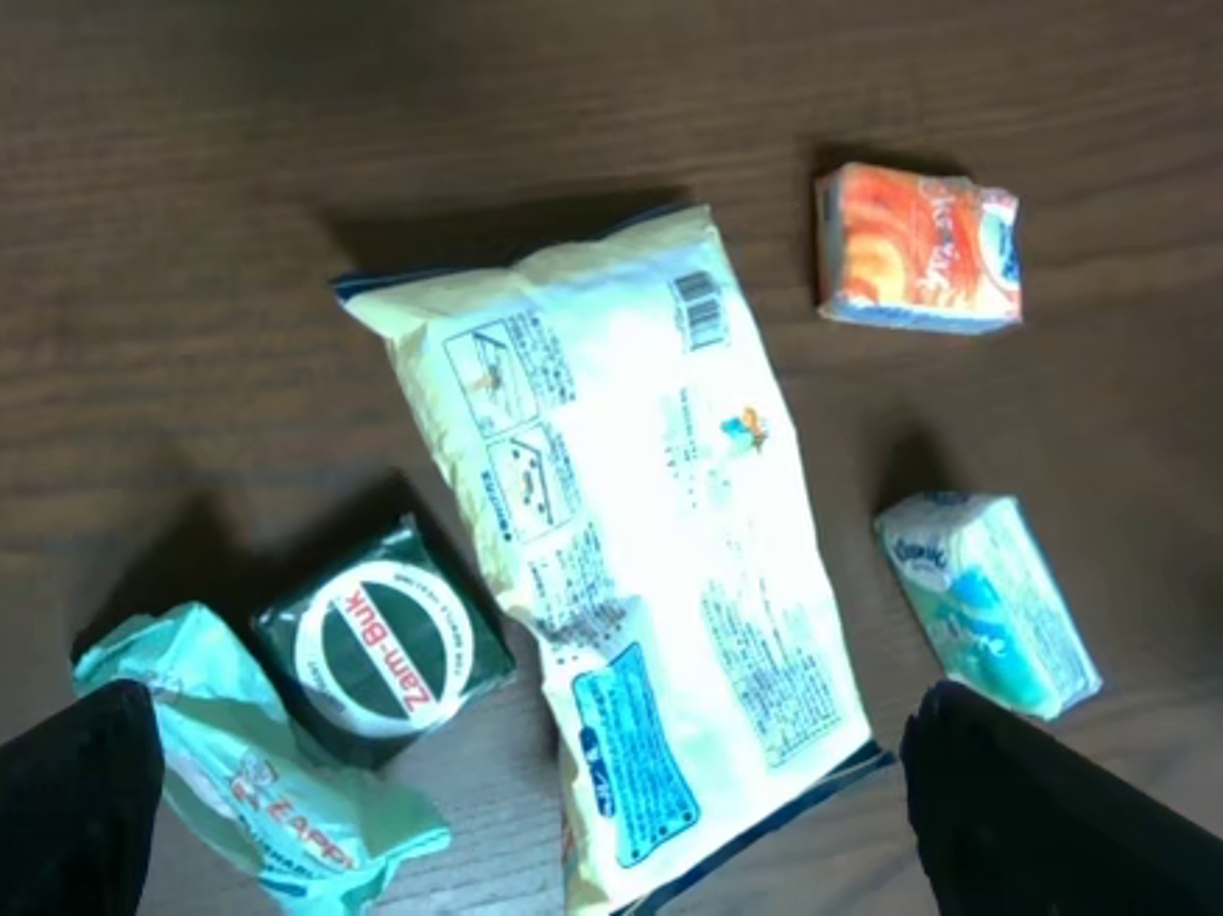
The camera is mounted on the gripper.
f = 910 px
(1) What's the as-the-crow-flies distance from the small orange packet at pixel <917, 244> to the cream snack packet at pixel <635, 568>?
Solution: Roughly 15.0 centimeters
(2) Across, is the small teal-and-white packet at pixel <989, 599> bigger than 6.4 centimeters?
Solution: No
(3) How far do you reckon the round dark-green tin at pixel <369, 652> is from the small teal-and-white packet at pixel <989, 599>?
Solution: Roughly 20.2 centimeters
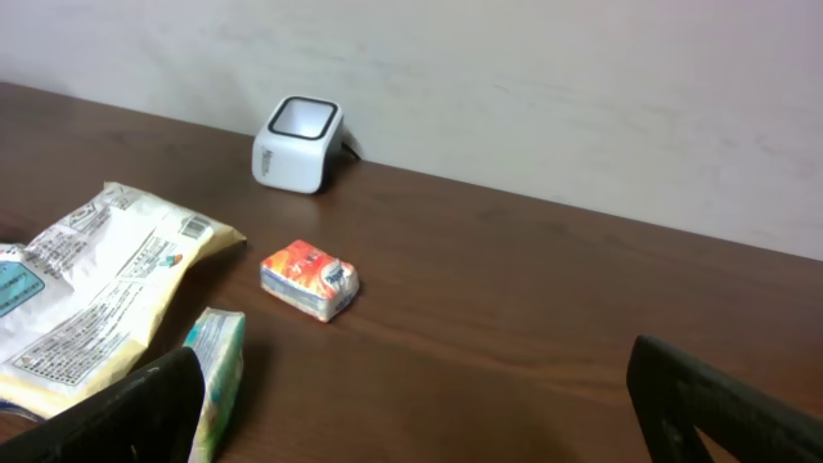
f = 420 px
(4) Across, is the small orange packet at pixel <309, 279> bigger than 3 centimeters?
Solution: Yes
